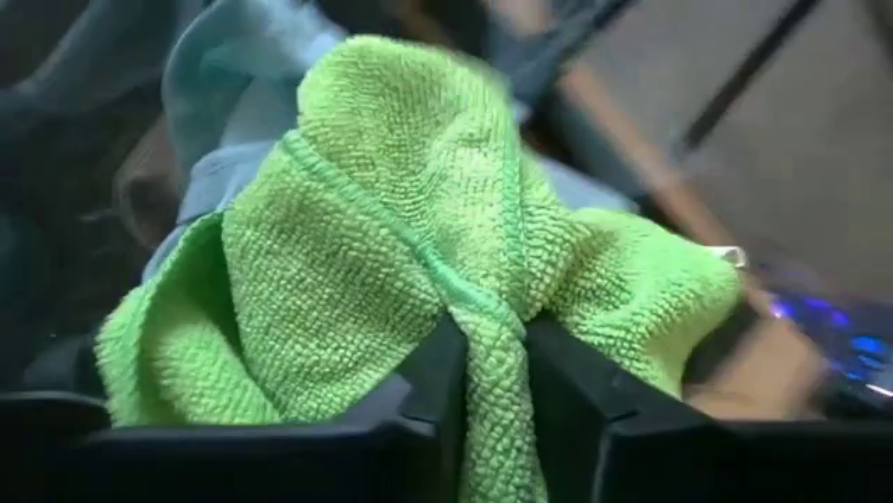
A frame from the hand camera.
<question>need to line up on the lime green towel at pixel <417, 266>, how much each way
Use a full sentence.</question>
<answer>The lateral and vertical move bringing the gripper in line with the lime green towel at pixel <417, 266> is 1.8 centimeters left and 1.8 centimeters up.</answer>
